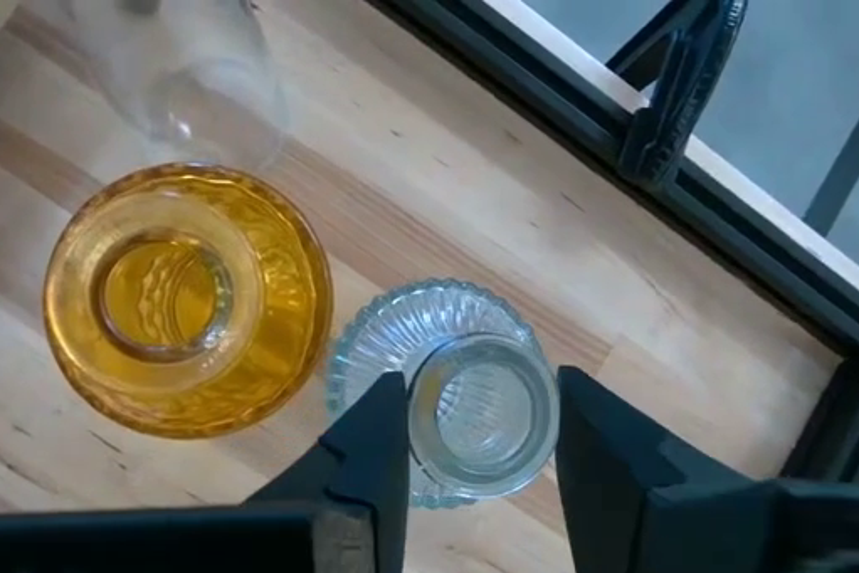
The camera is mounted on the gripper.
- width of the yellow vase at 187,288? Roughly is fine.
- about 3 inches
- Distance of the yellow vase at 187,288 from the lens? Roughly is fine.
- about 5 inches
